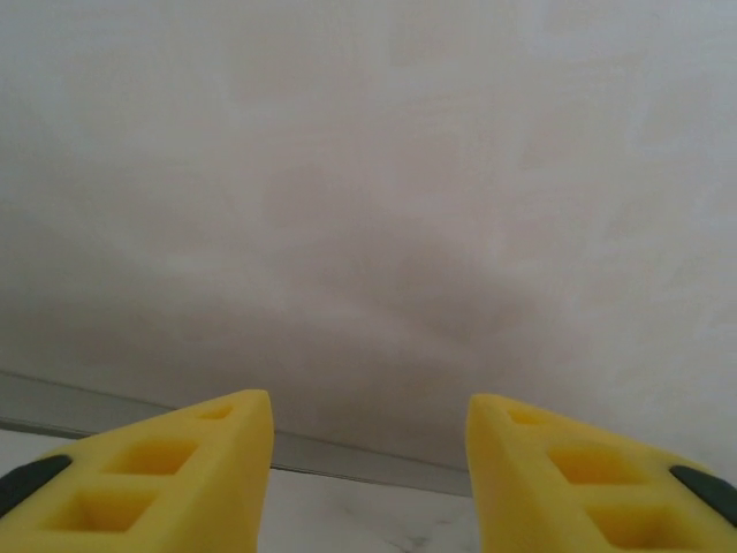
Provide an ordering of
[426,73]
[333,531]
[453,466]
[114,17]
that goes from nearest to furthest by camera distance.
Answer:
[114,17], [426,73], [333,531], [453,466]

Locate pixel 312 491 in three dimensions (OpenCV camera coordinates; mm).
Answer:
(-27, 109, 226)

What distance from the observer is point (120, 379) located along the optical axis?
205 mm

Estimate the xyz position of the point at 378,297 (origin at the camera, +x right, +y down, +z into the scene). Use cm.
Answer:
(0.5, 1.0, 20.3)

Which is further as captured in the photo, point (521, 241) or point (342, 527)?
point (342, 527)

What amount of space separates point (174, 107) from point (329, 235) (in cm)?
6.9

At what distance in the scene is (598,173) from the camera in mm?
177

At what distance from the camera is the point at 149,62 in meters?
0.12

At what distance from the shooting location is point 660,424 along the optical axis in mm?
358

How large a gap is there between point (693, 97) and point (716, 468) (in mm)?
470

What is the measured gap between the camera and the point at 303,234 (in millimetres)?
173

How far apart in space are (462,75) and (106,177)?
0.390 ft

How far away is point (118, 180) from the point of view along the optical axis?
0.478 feet

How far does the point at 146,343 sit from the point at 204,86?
0.391 ft

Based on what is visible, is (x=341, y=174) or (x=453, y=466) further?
(x=453, y=466)

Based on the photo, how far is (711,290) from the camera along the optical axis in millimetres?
244

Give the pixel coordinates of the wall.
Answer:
(369,173)

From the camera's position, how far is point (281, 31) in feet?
0.41
